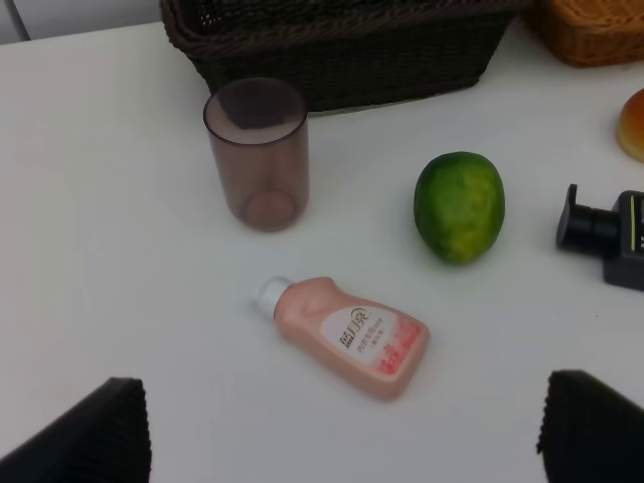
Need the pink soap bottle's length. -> 11.3 centimeters
